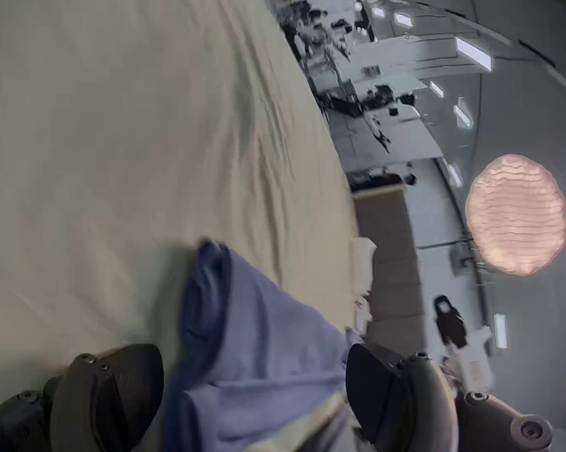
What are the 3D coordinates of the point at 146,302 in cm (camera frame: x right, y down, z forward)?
(-6.7, 3.7, 9.9)

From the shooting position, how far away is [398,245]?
1259 mm

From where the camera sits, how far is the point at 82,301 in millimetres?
67

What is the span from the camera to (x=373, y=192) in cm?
150.5

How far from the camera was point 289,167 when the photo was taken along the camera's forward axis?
35.2 cm

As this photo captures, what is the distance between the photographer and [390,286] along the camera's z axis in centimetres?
116.0

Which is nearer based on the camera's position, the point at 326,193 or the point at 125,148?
the point at 125,148

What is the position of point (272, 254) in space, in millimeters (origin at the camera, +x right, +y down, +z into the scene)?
(-11, 30, 253)

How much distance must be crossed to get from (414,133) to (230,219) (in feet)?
12.550

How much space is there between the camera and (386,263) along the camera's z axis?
1.230 meters

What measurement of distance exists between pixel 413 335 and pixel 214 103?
1266 mm

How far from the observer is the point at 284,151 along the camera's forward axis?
335 millimetres

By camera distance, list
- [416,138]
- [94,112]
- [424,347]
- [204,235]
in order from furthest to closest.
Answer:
1. [416,138]
2. [424,347]
3. [204,235]
4. [94,112]

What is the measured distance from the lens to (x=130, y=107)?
0.332ft

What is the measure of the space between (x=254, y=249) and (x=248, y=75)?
217mm

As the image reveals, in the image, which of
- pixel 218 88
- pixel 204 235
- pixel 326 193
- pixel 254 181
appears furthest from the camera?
pixel 326 193

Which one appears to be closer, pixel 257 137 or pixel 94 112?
pixel 94 112

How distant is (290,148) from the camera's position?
14.66 inches

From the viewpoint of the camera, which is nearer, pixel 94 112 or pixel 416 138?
pixel 94 112

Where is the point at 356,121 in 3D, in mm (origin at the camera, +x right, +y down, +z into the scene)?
(1278, -1783, 3693)

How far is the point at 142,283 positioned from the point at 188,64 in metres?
0.168

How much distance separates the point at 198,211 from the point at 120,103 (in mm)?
84

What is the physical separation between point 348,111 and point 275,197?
9.314ft
